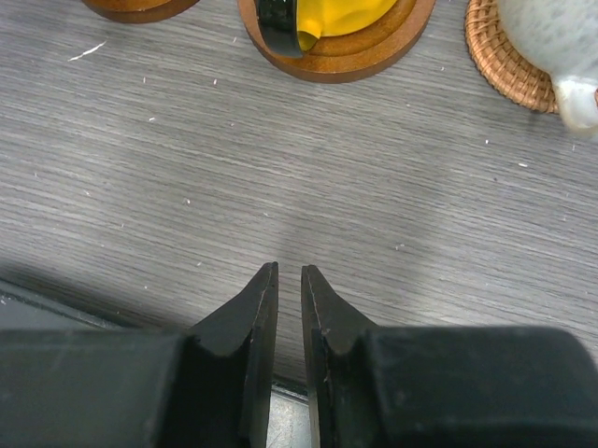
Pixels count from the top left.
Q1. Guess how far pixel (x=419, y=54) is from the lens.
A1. ~19.9 cm

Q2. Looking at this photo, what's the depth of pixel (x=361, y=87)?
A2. ~20.0 cm

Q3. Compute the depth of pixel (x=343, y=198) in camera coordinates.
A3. ~19.6 cm

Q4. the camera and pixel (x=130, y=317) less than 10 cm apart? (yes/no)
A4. no

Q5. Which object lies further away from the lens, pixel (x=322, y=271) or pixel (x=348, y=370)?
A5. pixel (x=322, y=271)

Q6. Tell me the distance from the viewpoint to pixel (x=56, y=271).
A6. ~20.8 cm

